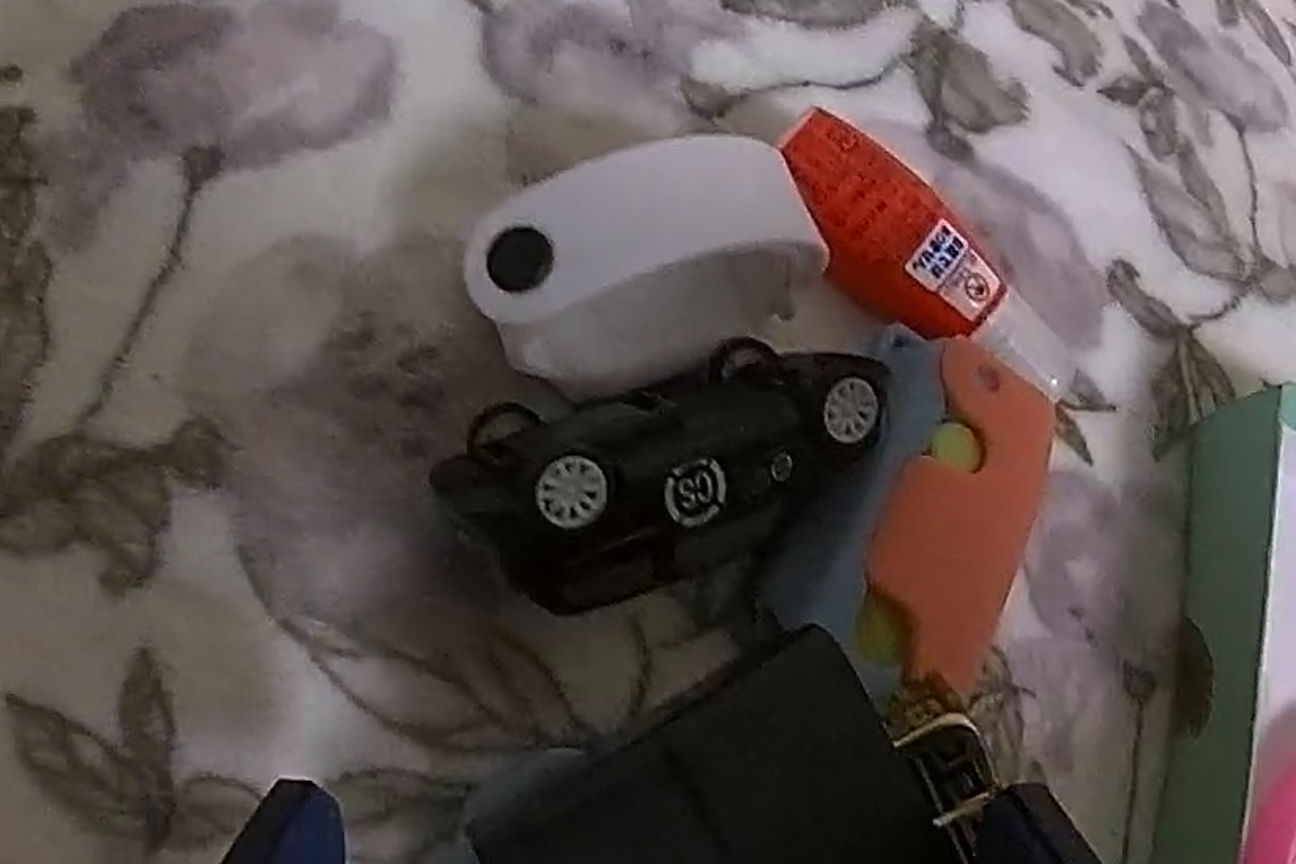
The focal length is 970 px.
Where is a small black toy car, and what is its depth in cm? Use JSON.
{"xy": [618, 499], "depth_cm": 13.2}
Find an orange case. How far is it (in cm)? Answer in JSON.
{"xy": [951, 533], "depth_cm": 15.9}
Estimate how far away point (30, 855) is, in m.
0.123
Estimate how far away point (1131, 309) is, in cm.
20.7
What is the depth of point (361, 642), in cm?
14.7
